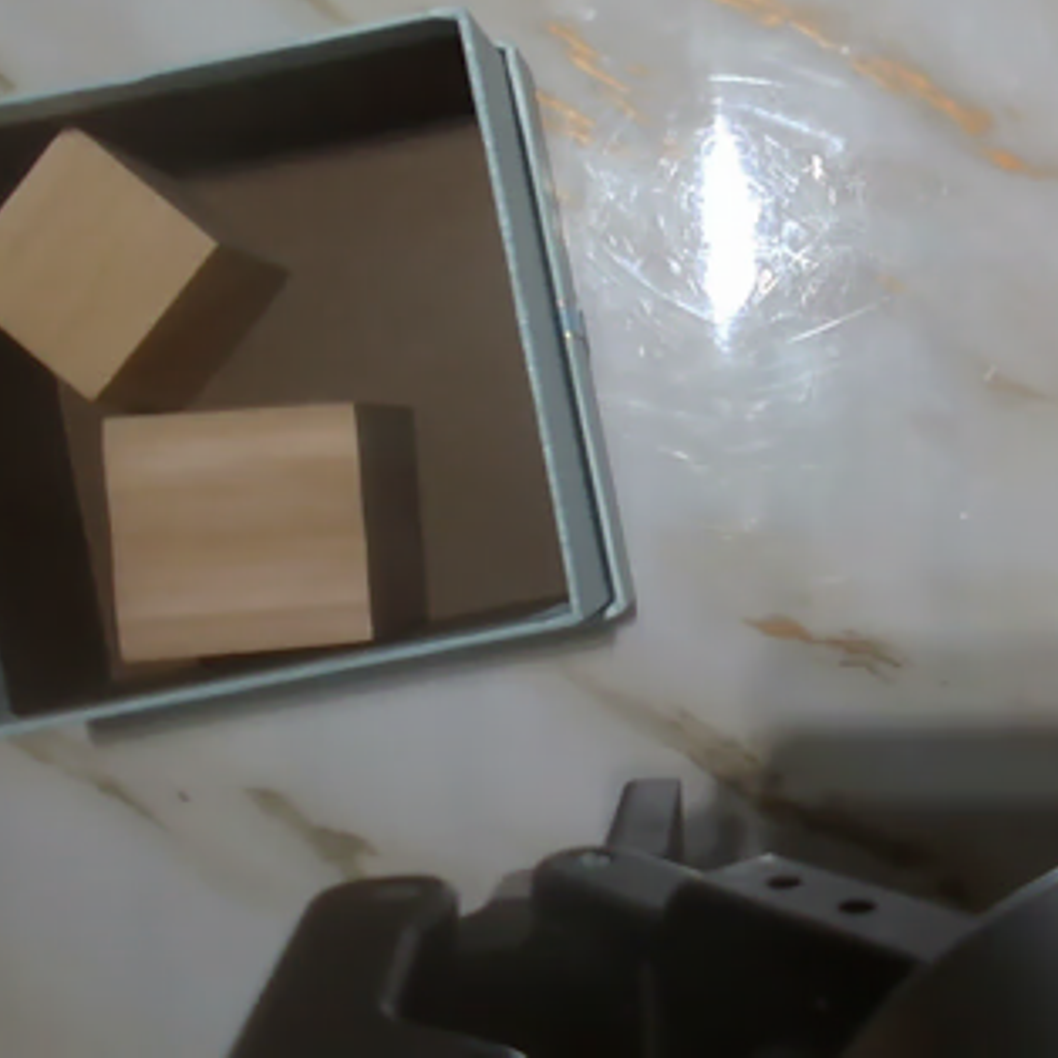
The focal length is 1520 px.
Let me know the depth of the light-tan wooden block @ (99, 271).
The depth is 37.3 cm.
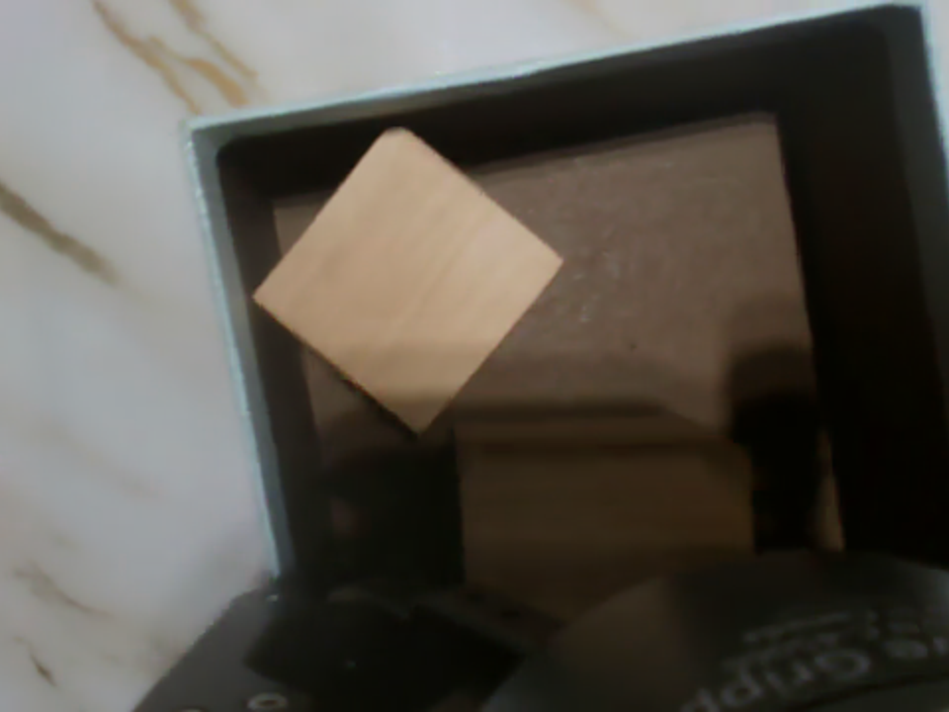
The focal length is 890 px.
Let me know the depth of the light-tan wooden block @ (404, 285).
The depth is 19.3 cm.
